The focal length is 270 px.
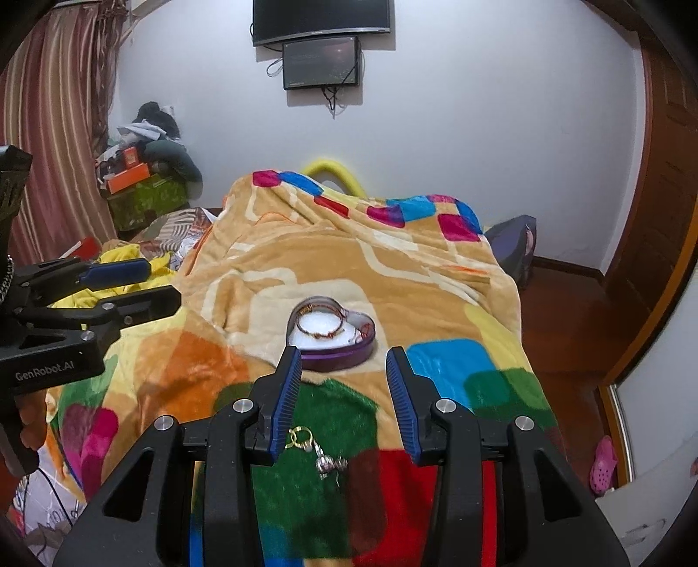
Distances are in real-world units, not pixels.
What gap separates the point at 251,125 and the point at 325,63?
0.583 metres

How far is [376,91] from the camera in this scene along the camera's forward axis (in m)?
1.108

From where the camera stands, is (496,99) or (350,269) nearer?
(350,269)

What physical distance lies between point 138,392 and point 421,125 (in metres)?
1.500

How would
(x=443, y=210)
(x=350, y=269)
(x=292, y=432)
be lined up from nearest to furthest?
(x=292, y=432) < (x=350, y=269) < (x=443, y=210)

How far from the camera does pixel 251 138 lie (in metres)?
1.375

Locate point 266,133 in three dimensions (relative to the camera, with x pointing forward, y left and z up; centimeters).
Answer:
(134.6, 43.2, 90.6)

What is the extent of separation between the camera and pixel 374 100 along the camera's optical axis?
114.3 centimetres

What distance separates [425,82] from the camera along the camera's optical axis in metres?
1.020

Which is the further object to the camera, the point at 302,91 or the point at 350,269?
the point at 302,91

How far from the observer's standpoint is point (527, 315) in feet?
3.772

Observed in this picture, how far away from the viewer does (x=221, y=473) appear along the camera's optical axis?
0.155ft

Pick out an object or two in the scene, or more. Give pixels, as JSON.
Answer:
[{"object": "thin reddish bracelet", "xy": [318, 324]}]

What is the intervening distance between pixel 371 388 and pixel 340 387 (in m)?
0.032

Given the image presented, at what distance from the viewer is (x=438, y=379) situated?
263 millimetres

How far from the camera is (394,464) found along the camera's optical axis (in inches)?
7.33

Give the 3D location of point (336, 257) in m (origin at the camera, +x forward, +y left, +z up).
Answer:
(0.426, 0.007, 0.049)

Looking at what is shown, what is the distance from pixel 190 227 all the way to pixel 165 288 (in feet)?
3.387
